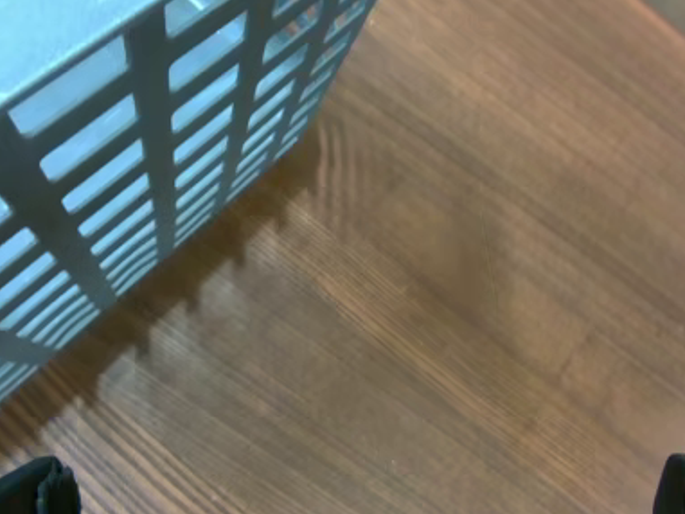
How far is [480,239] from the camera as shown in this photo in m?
0.394

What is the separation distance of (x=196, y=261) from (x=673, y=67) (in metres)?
0.419

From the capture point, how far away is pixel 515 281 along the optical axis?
15.32 inches

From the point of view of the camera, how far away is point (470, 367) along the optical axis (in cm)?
36.3

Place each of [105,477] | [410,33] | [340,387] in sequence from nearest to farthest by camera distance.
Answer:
[105,477] < [340,387] < [410,33]

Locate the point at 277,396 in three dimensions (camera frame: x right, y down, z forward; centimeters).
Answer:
(-3.7, 8.0, 33.4)

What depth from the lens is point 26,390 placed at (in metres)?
0.309

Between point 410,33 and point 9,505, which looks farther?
point 410,33

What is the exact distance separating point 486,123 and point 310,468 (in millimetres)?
268

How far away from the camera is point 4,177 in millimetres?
120

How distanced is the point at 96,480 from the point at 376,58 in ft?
1.058

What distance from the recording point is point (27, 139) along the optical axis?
116 mm

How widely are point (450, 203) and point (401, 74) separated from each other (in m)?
0.102

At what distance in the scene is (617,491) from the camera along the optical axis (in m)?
0.358

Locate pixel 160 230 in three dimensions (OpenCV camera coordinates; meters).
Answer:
(-0.076, -0.011, 0.248)

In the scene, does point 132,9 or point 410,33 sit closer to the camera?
point 132,9

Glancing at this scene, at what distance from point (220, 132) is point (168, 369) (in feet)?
0.566

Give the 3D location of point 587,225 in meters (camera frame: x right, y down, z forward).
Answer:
(0.177, -0.023, 0.415)

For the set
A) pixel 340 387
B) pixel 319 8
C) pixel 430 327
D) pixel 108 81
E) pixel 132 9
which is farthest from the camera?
pixel 430 327

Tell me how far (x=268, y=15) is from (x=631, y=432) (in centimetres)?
35.1

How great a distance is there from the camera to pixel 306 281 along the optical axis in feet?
1.178

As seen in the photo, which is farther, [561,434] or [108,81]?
[561,434]

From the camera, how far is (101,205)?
0.171 m
